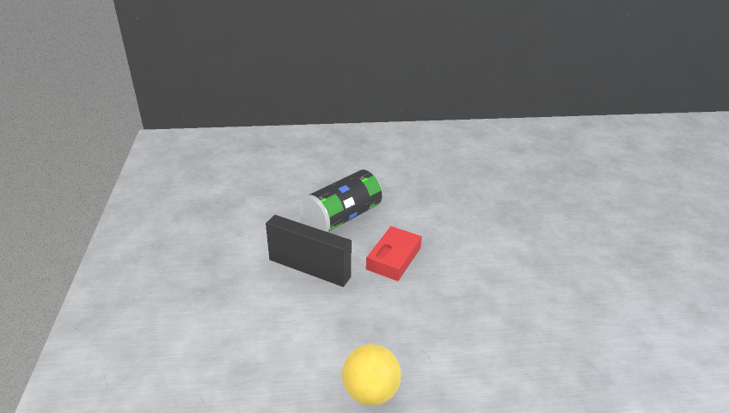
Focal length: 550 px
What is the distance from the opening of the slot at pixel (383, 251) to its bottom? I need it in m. 0.006 m.
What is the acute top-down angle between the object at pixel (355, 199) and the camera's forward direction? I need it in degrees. 46°.
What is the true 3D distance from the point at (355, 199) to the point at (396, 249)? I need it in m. 0.112 m.
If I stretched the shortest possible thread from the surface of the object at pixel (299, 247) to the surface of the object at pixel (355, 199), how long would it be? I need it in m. 0.057 m.
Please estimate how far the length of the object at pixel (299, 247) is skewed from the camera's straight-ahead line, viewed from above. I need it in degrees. 65°.
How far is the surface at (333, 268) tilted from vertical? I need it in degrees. 0°.
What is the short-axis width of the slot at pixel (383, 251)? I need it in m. 0.014 m.
